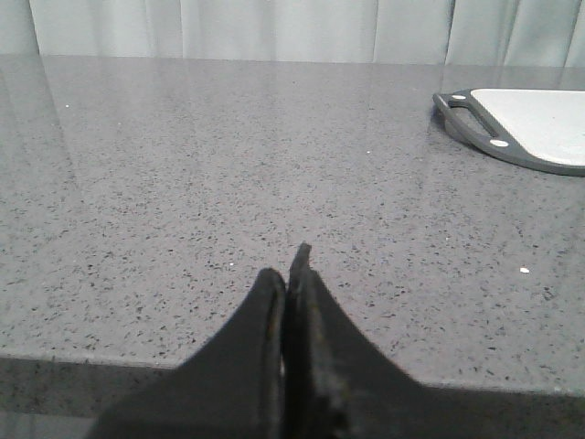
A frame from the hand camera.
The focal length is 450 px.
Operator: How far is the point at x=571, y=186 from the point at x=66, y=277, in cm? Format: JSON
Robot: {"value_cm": 34.5}
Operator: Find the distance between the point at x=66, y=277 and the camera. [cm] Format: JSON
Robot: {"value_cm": 23.7}
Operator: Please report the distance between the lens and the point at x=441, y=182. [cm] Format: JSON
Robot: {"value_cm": 34.1}
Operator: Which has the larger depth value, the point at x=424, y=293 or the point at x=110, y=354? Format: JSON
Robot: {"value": "point at x=424, y=293"}
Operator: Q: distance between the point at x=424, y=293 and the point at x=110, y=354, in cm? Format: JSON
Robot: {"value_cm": 14.9}
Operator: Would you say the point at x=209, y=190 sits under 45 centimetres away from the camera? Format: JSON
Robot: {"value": true}
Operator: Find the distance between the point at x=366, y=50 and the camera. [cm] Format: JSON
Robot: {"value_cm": 73.1}
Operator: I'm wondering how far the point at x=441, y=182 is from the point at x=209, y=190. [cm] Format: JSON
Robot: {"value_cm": 17.4}
